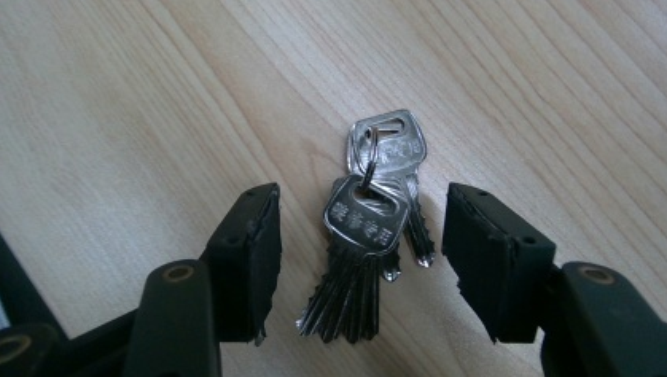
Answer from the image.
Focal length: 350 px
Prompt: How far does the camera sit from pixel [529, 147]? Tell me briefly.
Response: Looks like 119 mm.

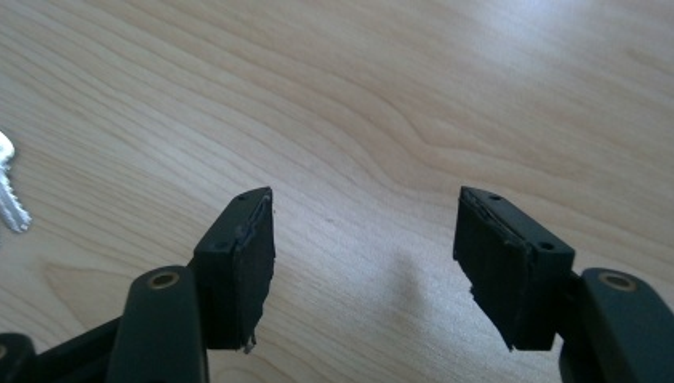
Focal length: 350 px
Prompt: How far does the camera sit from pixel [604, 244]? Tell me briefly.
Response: Looks like 142 mm.

